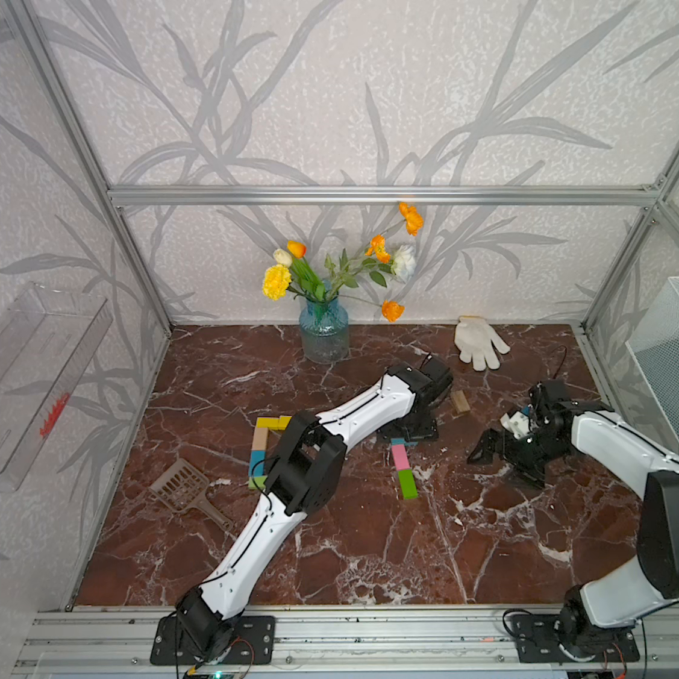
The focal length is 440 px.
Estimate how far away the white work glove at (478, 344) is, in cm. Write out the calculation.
Real size ≈ 16.9 cm
Edge pixels: (458, 322), (498, 367)
Apparent size = sqrt((498 - 458)^2 + (367 - 322)^2) = 60 px
Depth = focal length * real size / apparent size = 440 * 16.9 / 60 = 123.9 cm
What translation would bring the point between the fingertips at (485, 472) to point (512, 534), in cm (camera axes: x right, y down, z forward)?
4.8, 11.8, -1.7
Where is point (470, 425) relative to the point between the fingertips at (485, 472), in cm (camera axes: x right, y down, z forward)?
0.6, -7.4, 14.1
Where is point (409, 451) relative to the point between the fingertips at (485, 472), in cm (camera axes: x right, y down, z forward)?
-14.1, -2.1, 9.9
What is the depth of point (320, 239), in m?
1.073
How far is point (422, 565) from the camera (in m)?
0.834
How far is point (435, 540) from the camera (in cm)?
86.2
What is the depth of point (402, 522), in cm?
88.6
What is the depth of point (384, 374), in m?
0.749
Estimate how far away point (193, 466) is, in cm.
94.3
